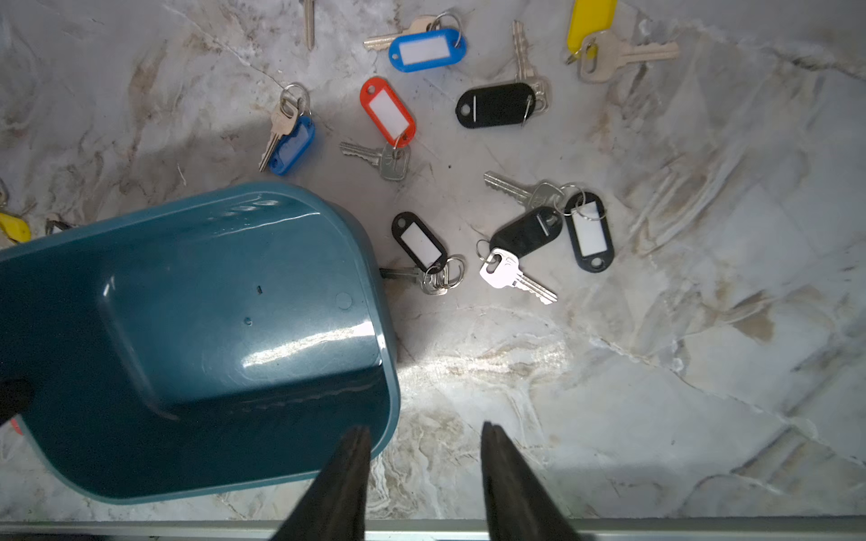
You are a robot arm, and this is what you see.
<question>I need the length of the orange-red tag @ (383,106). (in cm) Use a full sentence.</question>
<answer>The longest side of the orange-red tag @ (383,106) is approximately 4.9 cm.</answer>
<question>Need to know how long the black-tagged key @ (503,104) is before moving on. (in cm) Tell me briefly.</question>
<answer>The estimated length of the black-tagged key @ (503,104) is 4.9 cm.</answer>
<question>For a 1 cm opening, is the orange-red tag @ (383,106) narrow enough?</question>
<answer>No.</answer>
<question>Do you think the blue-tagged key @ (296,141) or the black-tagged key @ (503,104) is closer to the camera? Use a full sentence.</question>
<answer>Looking at the blue-tagged key @ (296,141) and the black-tagged key @ (503,104), the camera sits closer to the black-tagged key.</answer>
